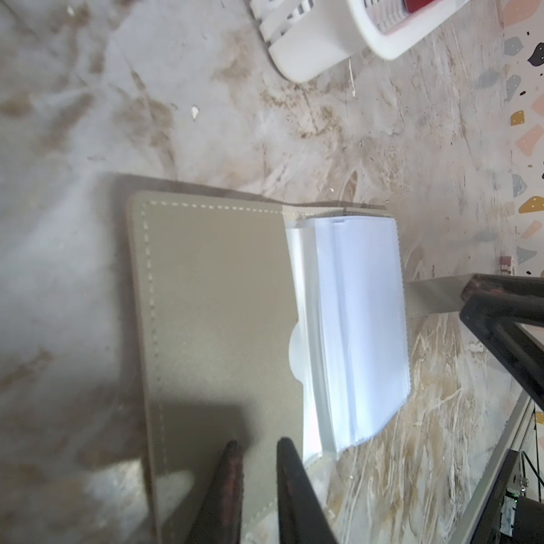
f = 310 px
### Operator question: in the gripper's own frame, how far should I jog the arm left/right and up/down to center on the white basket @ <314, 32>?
right: 0.018 metres, up: 0.112 metres

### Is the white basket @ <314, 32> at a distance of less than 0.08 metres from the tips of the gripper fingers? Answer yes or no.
no

